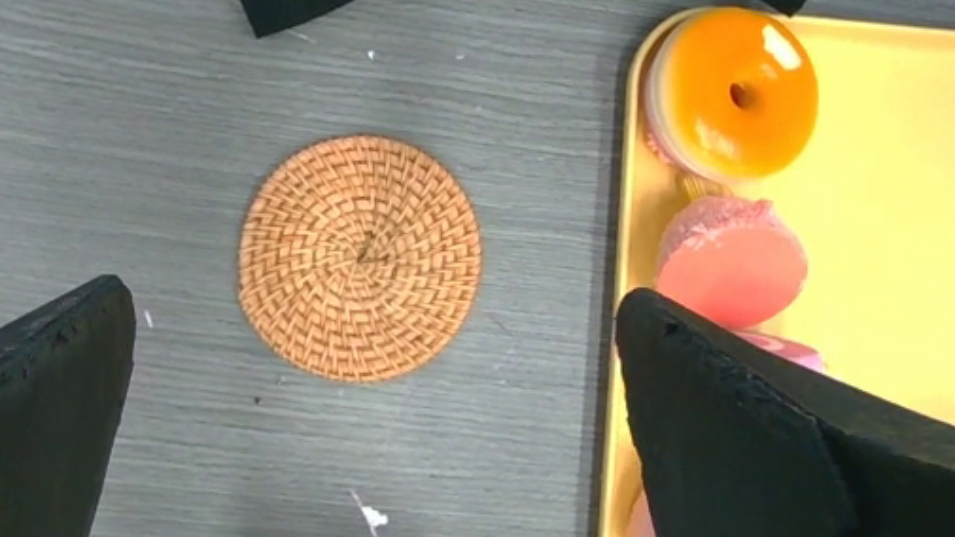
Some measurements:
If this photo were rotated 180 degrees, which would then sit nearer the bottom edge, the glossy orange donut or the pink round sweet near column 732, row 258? the glossy orange donut
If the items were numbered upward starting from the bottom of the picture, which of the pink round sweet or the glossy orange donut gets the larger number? the glossy orange donut
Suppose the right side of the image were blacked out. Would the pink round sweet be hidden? yes
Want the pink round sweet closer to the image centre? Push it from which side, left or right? right
